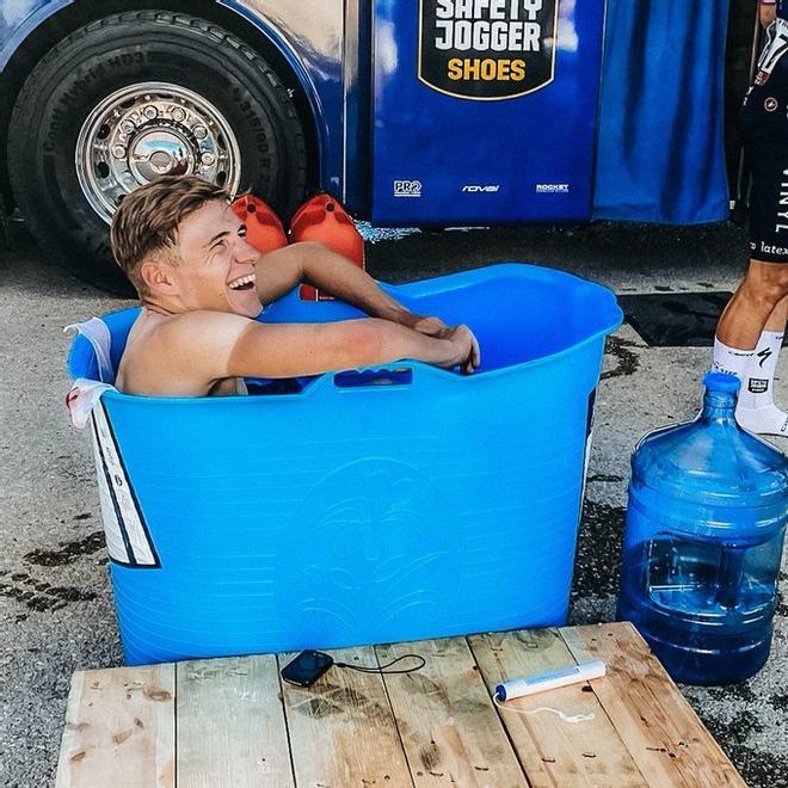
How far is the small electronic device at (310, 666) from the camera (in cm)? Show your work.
Edge pixels: (290, 684), (325, 652)
Real size across the view ≈ 8.2 cm
Apparent size = √((325 − 290)² + (684 − 652)²) = 47 px
Focal length ≈ 1080 px
Distance = focal length × real size / apparent size = 1080 × 8.2 / 47 = 188.4 cm
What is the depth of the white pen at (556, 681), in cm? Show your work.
Edge pixels: (493, 694), (605, 667)
Real size across the view ≈ 19.5 cm
Apparent size = √((605 − 493)² + (694 − 667)²) = 115 px
Distance = focal length × real size / apparent size = 1080 × 19.5 / 115 = 183.1 cm
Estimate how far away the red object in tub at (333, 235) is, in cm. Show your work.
Edge pixels: (324, 193), (324, 300)
Real size across the view ≈ 30.8 cm
Apparent size = 300 − 193 = 107 px
Distance = focal length × real size / apparent size = 1080 × 30.8 / 107 = 310.9 cm
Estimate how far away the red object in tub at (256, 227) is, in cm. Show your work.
Edge pixels: (246, 194), (274, 250)
Real size across the view ≈ 18.0 cm
Apparent size = √((274 − 246)² + (250 − 194)²) = 63 px
Distance = focal length × real size / apparent size = 1080 × 18.0 / 63 = 308.6 cm
